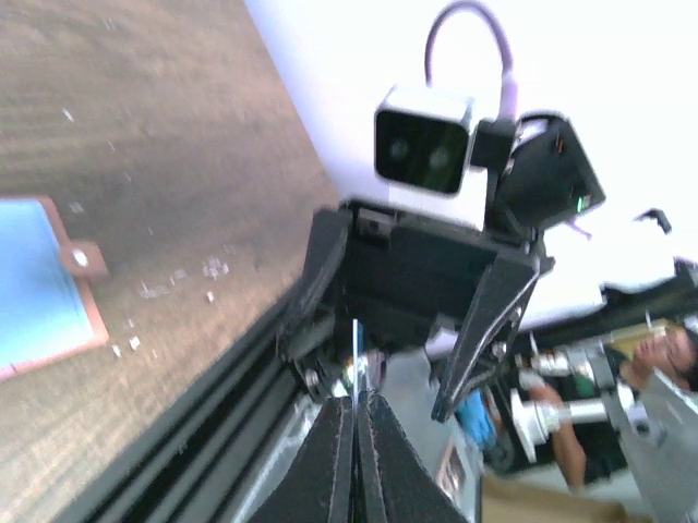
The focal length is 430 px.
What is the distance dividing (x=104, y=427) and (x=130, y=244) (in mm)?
137

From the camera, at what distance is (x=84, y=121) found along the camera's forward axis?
333 mm

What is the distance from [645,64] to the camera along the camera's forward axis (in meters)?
0.608

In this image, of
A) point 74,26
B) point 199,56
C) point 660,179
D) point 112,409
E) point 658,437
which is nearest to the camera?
point 112,409

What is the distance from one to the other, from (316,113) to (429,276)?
614 mm

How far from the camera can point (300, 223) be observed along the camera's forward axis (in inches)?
23.30

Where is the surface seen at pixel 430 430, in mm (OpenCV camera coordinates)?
(135, 290, 746)

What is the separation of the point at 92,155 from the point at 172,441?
227mm

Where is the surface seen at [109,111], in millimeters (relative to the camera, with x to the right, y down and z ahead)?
(-207, -130, 359)

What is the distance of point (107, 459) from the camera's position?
10.41 inches

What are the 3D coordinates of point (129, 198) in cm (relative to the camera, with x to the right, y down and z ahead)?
(-18.4, -5.4, 34.8)

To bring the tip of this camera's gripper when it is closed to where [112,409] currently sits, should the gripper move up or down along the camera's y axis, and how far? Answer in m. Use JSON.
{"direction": "down", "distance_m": 0.060}

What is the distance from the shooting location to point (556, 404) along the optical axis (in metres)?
1.368

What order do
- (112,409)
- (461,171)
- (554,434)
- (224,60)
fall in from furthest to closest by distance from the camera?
(554,434), (224,60), (112,409), (461,171)

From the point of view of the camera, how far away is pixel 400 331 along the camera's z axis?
0.235 meters

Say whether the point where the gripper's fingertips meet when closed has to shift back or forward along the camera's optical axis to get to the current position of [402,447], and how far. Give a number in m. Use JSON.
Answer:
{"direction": "back", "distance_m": 0.027}

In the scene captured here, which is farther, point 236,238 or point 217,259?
point 236,238

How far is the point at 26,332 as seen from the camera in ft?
0.773

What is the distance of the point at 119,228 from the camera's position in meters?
0.330

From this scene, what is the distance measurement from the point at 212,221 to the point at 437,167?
0.988 feet

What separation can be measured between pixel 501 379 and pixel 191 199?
48.73 inches

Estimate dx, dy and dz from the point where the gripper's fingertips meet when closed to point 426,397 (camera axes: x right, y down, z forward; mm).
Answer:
(135, 209, 693)

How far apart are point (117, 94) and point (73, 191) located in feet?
0.389

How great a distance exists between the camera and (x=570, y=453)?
1382 millimetres

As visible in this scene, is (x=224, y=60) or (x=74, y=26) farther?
(x=224, y=60)

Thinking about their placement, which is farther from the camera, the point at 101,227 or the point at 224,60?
the point at 224,60

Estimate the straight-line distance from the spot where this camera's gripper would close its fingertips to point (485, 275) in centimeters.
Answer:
11.1
